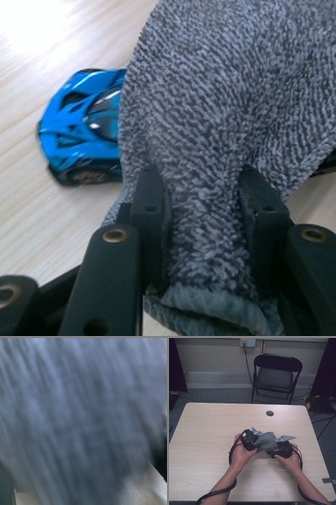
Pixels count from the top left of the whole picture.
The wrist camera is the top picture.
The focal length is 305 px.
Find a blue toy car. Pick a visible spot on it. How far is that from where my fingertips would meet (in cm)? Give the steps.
Where the fingertips would meet: pixel (192, 188), depth ≈ 11.4 cm
Blue toy car: pixel (79, 126), depth ≈ 17.1 cm
Forward = object depth - fingertip depth = 17.1 - 11.4 = 5.7 cm
Right of the fingertips ≈ -5.9 cm
Down from the fingertips ≈ -3.1 cm
Total distance = sqrt(forward^2 + right^2 + down^2) = sqrt(5.7^2 + (-5.9)^2 + (-3.1)^2) = 8.8 cm
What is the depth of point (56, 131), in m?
0.17
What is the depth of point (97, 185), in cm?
17.9
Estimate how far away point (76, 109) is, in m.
0.18
